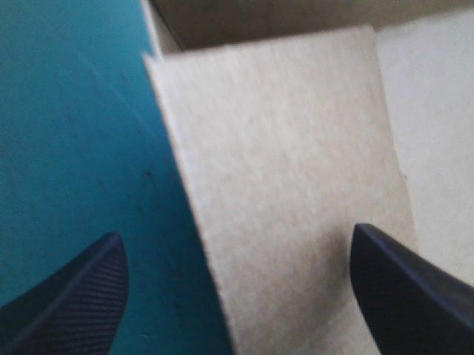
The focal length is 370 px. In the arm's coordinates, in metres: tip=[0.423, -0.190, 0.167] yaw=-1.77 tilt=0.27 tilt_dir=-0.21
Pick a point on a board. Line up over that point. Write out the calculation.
Board: at (289, 186)
Spot straight below the gripper: (238, 255)
Offset right in the picture ≈ 0.016 m
Offset up in the picture ≈ 0.024 m
Picture right, in the arm's axes = (cos(yaw), sin(yaw)) = (cos(-1.77), sin(-1.77)) = (-0.198, -0.980)
Picture up, in the arm's axes = (-sin(yaw), cos(yaw)) = (0.980, -0.198)
Move = offset right × picture right + offset up × picture up = 0.016 × (-0.198, -0.980) + 0.024 × (0.980, -0.198) = (0.020, -0.020) m
Target = tip + move = (0.423, -0.190) + (0.020, -0.020) = (0.443, -0.210) m
Distance to move = √(0.020² + (-0.020)²) = 0.028 m
Lined up to begin with (within 0.02 m)? 0.028 ≥ 0.02, so no
